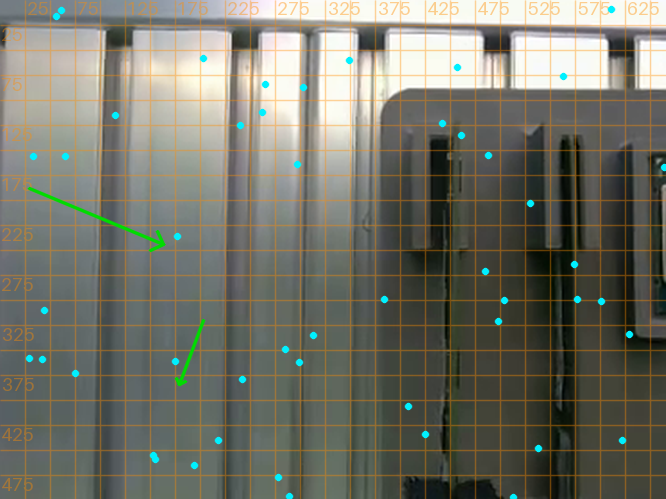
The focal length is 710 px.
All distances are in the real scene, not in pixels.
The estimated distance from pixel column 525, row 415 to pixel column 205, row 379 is 99mm.
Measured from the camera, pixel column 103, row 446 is 229mm away.
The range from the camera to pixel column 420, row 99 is 215mm.
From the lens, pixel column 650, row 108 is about 207mm away.
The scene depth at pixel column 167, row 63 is 230mm.
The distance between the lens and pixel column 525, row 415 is 207mm.
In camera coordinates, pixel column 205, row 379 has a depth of 226mm.
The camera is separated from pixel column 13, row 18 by 233mm.
